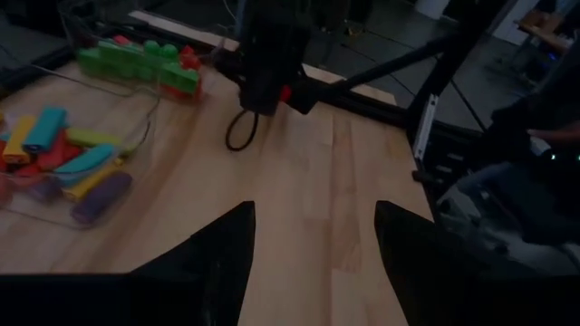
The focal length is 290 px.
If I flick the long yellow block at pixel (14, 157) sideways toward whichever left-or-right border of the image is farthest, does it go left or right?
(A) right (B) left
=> (A)
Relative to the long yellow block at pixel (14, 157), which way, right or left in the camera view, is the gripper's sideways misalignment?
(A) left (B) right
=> (B)
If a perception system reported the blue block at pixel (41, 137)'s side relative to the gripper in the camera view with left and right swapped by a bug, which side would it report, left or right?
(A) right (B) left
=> (A)
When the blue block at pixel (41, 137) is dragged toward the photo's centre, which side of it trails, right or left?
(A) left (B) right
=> (A)
